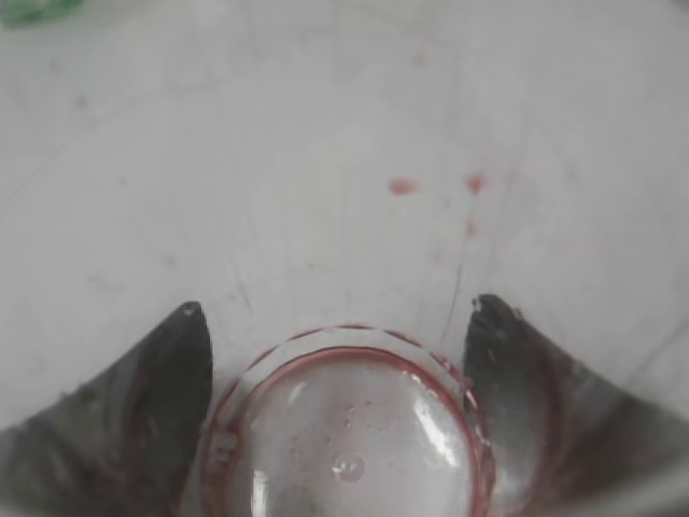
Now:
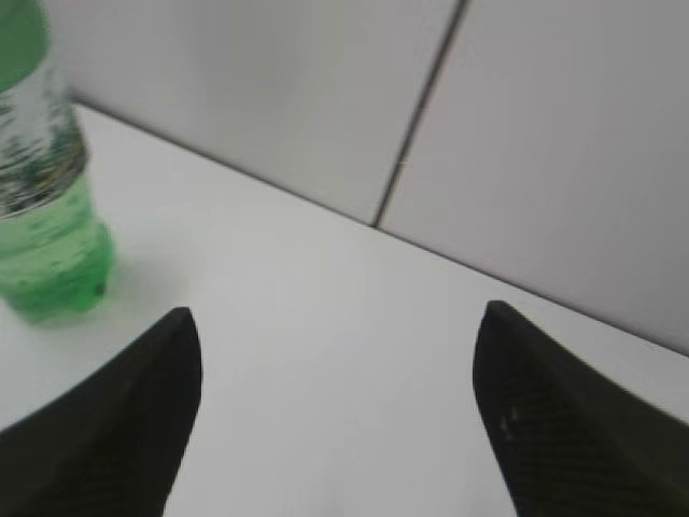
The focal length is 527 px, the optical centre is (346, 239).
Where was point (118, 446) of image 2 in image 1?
on the gripper
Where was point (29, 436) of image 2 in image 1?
on the gripper
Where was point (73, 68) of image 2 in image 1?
out of view
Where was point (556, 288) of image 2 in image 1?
out of view
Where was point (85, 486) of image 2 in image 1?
on the gripper
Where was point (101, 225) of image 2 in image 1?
out of view
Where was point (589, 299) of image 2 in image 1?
out of view
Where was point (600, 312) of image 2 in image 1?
out of view
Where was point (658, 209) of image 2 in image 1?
out of view
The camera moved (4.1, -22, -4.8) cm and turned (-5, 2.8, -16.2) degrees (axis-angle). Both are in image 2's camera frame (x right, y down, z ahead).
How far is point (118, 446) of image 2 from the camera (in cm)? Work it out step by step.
Same point in image 1: it moves with the camera, so can't triangulate
Estimated depth: about 7.8 cm
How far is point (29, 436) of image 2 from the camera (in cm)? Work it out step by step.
Same point in image 1: it moves with the camera, so can't triangulate
Estimated depth: about 7.0 cm
